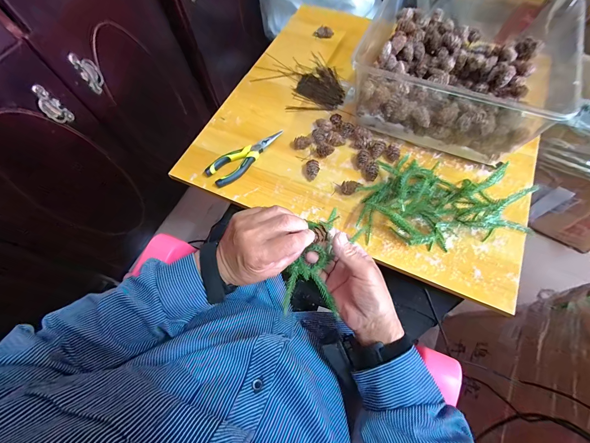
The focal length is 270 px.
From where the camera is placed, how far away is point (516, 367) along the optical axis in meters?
0.511

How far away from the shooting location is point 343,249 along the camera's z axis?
1.078 ft

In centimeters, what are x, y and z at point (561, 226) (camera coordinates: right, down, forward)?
(81.3, 1.4, 83.3)

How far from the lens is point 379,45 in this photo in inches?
19.83

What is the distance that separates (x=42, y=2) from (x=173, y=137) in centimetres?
49.0

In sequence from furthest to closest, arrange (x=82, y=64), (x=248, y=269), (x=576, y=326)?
(x=82, y=64), (x=576, y=326), (x=248, y=269)

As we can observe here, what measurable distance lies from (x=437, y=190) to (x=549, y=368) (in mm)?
354

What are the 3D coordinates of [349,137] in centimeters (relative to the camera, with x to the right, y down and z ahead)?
(10.3, -15.8, 51.5)

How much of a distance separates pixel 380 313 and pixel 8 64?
2.440 ft

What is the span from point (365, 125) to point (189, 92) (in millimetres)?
683

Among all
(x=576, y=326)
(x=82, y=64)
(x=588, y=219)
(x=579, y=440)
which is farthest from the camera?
(x=588, y=219)

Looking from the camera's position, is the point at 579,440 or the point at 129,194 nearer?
the point at 579,440

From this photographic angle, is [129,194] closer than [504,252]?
No

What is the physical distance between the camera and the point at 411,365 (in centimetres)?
31.4

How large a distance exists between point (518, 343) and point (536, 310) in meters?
0.076

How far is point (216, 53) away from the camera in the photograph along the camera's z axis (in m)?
0.858

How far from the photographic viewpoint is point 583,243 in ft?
2.722

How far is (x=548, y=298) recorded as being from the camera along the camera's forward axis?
56.3cm

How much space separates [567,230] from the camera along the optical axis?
834 millimetres

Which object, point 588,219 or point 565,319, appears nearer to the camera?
point 565,319

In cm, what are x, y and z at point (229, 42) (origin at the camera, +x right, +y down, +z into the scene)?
(-21.2, -58.3, 88.5)

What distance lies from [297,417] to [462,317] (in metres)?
0.603

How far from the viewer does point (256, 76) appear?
602 millimetres
